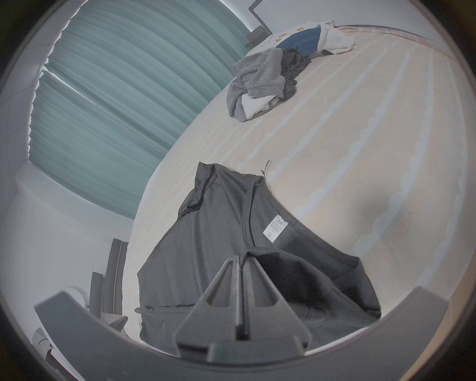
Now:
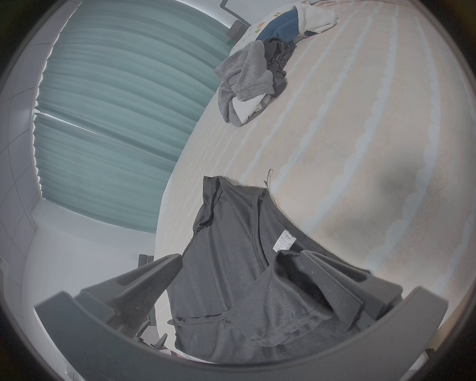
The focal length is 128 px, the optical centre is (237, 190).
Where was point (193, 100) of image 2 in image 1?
[199, 92]
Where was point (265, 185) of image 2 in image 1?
[262, 174]
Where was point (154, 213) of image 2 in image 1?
[136, 198]
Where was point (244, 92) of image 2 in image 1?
[256, 89]
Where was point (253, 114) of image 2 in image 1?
[260, 112]
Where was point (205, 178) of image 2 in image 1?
[200, 164]
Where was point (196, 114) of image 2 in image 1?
[199, 106]
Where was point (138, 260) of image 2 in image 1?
[111, 245]
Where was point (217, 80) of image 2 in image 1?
[227, 78]
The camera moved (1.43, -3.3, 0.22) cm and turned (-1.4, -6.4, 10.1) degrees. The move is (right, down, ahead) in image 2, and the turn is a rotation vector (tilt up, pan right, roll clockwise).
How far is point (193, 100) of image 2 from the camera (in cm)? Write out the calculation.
Same point in image 1: (199, 92)
Lens distortion: too large to triangulate
Depth by eye ≈ 113.7 cm
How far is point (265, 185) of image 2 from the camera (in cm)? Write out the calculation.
Same point in image 1: (262, 174)
Lens distortion: small
With the camera's turn undone = (262, 174) rotated by (1.4, 6.4, -10.1) degrees = (274, 165)
Parallax in y = 165 - 185 = -20 px
Pixels from centre = 165 - 190 = -25 px
Depth = (focal length * move down - pixels from centre * move ahead) / parallax = (128 * (-3.3) - (-25) * 0.22) / (-20) = (-422.4 - (-5.5)) / (-20) = -416.9 / (-20) = 20.8 cm
